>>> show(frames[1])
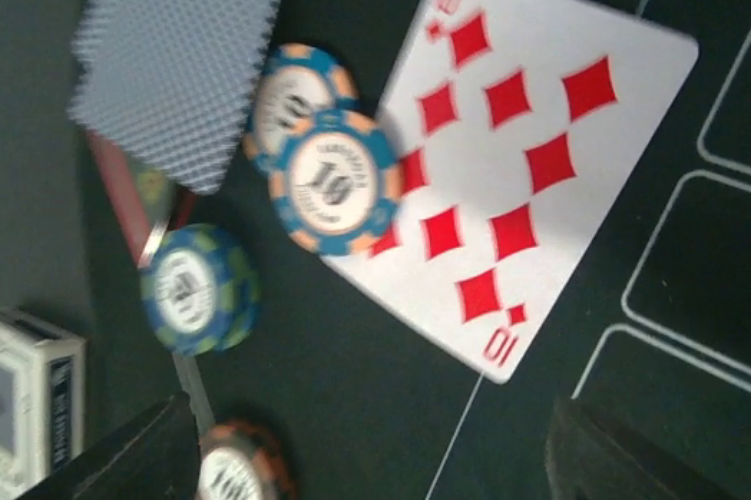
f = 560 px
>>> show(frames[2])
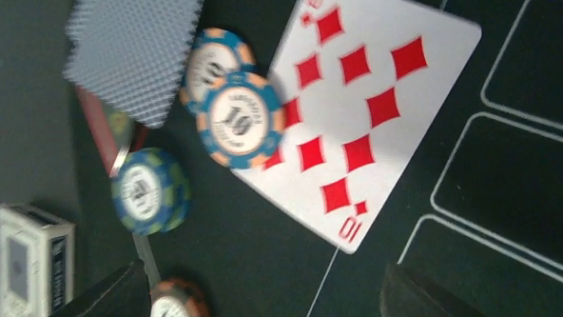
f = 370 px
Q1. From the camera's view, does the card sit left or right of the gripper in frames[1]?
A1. right

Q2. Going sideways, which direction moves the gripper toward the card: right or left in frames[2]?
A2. right

